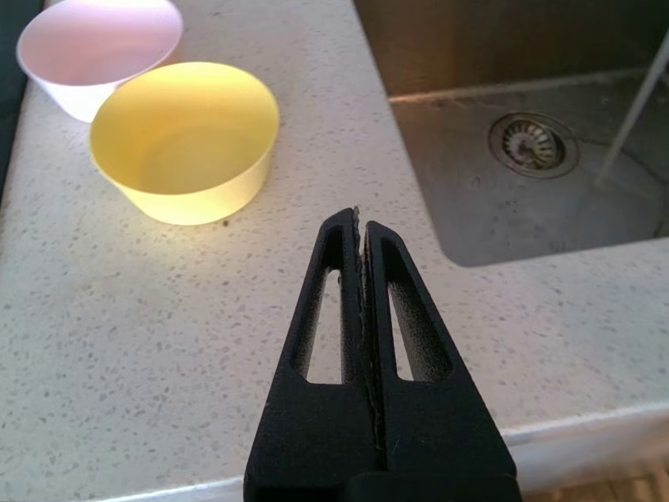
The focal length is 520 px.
Estimate the distance from the camera to the surface at x=190, y=134. Roughly is fine.
The camera is 376 mm from the surface at x=190, y=134.
how far between the surface at x=211, y=431 and the yellow bowl near x=186, y=142
Roughly is fine.
206 mm or so.
Give an estimate of the distance between the surface at x=590, y=189 and the surface at x=71, y=245. Roughly is fine.
Around 562 mm, point to point.
Report the depth value at the surface at x=332, y=354. Roughly is fine.
Close to 291 mm.
Please tell me the depth of the yellow bowl near x=186, y=142 as seen from the camera. Roughly is fine.
The yellow bowl near x=186, y=142 sits about 372 mm away.
Is it more than 300 mm from the camera to the surface at x=617, y=189? Reply YES or NO.
YES
Is the gap between the camera and the surface at x=71, y=245 smaller than 500 mm? Reply YES or NO.
YES
For this image, determine the depth of the surface at x=26, y=310. Roughly is fine.
Its depth is about 308 mm.
